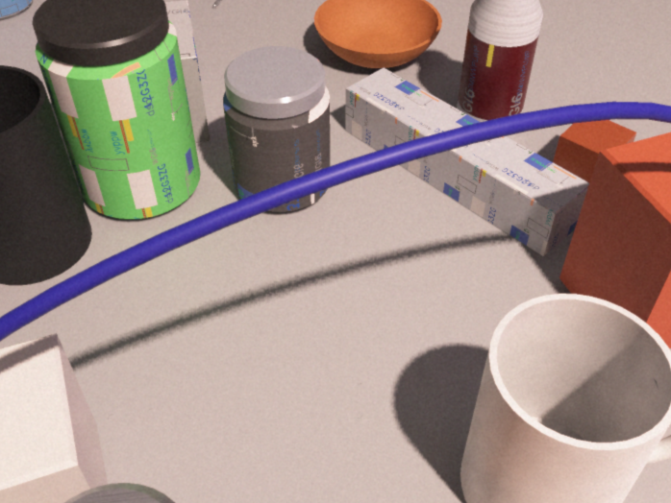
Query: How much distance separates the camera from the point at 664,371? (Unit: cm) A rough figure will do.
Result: Approximately 32 centimetres
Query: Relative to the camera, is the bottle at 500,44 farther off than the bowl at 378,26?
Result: No
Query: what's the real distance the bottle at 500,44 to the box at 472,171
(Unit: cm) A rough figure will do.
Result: Approximately 10 centimetres
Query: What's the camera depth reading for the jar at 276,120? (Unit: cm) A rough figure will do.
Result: Approximately 47 centimetres
